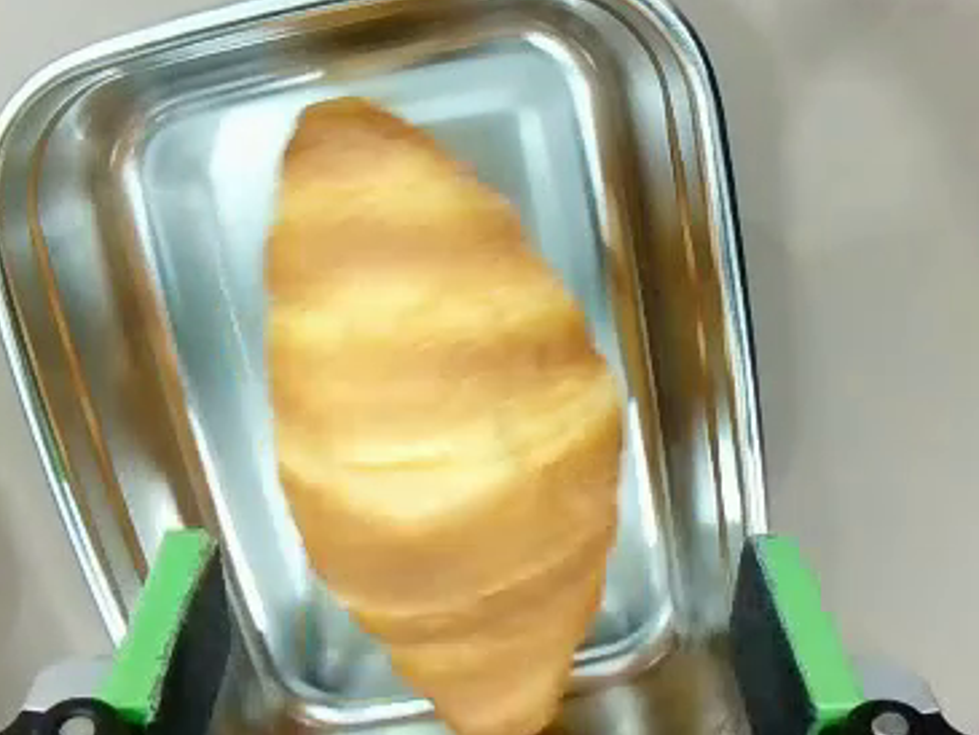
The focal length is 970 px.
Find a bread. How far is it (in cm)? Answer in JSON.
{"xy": [443, 395], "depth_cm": 17.2}
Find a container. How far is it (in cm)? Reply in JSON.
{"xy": [551, 68], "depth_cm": 20.0}
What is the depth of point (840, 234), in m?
0.217
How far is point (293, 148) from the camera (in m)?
0.186
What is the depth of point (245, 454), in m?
0.219
